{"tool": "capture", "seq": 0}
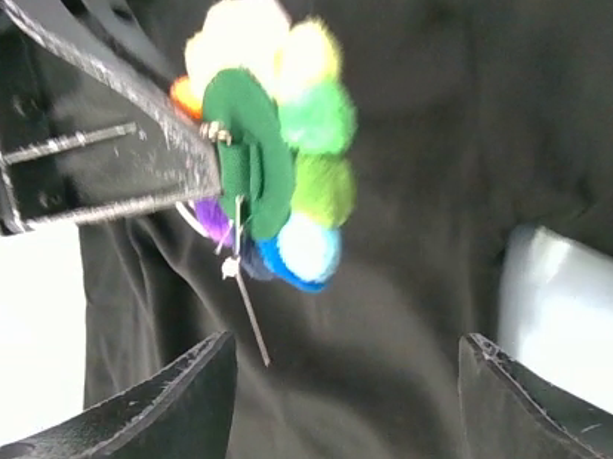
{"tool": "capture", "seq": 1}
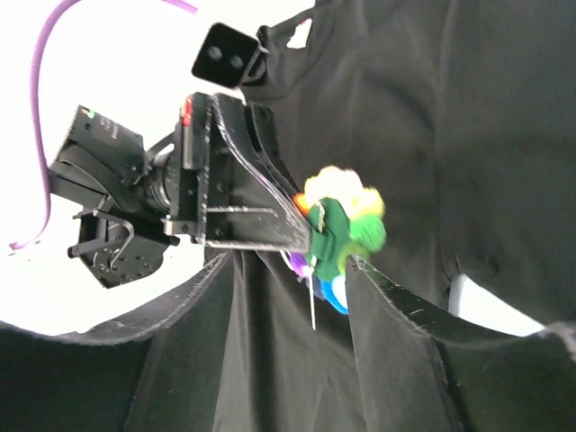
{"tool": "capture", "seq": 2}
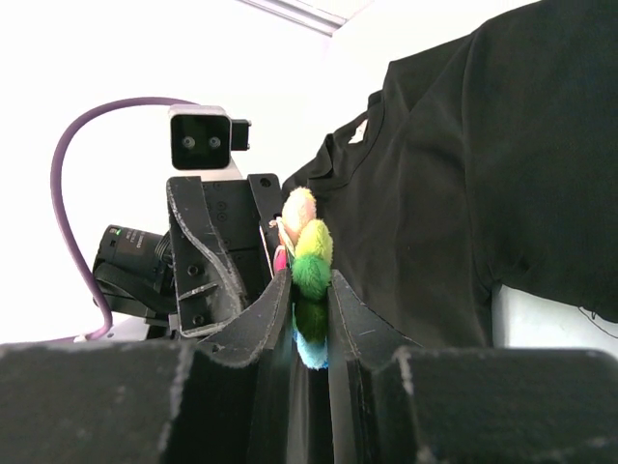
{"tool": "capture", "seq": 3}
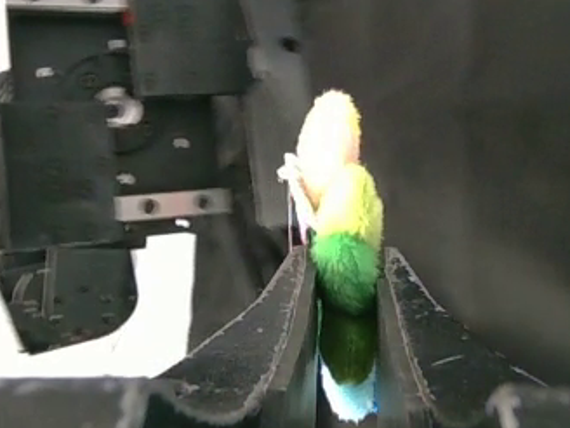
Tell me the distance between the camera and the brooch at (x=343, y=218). The brooch at (x=343, y=218) sits about 0.128 metres away.
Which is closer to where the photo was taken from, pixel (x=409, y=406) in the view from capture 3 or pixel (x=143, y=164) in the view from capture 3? It's pixel (x=409, y=406) in the view from capture 3.
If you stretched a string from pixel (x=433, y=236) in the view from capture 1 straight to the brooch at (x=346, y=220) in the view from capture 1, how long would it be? My estimate is 0.064 metres.
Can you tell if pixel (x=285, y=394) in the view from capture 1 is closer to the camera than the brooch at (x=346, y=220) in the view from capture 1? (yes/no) No.
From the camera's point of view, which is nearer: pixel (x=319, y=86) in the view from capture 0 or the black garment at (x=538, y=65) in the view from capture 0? Pretty sure it's pixel (x=319, y=86) in the view from capture 0.
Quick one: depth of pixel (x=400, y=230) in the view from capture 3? 0.307 metres, roughly.
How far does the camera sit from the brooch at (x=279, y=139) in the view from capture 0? About 0.141 metres from the camera.
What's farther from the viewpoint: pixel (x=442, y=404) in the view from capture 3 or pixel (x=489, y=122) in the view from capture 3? I'd go with pixel (x=489, y=122) in the view from capture 3.
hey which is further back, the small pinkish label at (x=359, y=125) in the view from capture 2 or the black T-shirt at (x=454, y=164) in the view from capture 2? The small pinkish label, it's more distant.
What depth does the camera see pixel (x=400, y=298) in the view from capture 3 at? Somewhere near 0.109 metres.
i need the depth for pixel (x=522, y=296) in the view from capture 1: 0.151 metres.
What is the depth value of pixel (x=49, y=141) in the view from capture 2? I'd say 0.617 metres.
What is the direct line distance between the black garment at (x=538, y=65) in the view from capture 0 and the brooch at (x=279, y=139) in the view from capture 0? Straight line: 0.072 metres.
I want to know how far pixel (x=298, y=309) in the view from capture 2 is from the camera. About 0.131 metres from the camera.
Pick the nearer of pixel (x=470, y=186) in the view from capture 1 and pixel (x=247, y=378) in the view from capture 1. Pixel (x=470, y=186) in the view from capture 1, it seems.
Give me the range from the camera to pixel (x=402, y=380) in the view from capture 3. The camera is 0.079 metres from pixel (x=402, y=380) in the view from capture 3.
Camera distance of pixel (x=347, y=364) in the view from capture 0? That's 0.213 metres.
